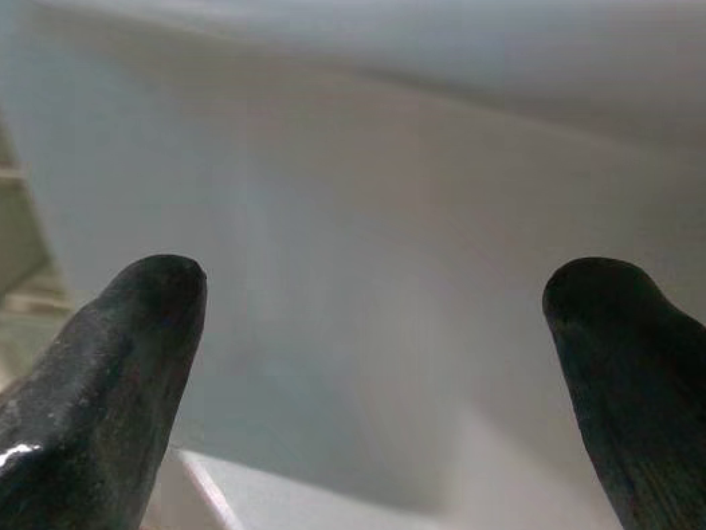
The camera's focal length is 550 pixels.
Q: Let me know the depth of point 607,412. (Unit: cm)
A: 8.0 centimetres
Q: Give the 3D distance separating point 6,443 and point 451,487. (Unit: cm)
A: 17.4 centimetres
Q: Find the distance between point 61,48 and the camera. (Unit: cm)
A: 17.0 centimetres
Q: whats closer to the camera point 6,443 or point 451,487
A: point 6,443
Q: How far is it from point 646,364 over to point 607,412, in cm?
A: 1.1 centimetres
Q: Which has the lower depth value, point 646,364 or point 291,420?
A: point 646,364
Q: Please tell me the depth of point 372,491 as seen from the camera. (Unit: cm)
A: 22.4 centimetres
